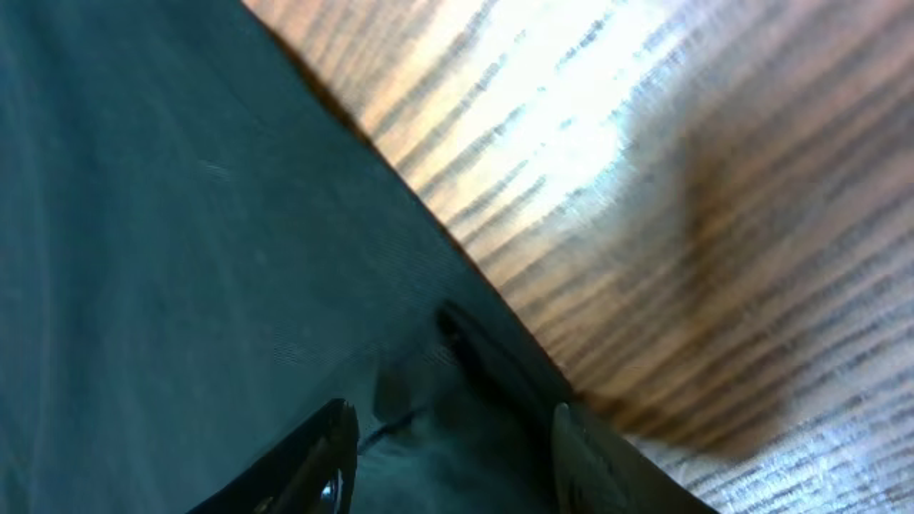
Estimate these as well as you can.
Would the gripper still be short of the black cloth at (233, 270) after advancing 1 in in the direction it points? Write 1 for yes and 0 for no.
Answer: 1
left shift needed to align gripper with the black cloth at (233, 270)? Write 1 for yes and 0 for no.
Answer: 1
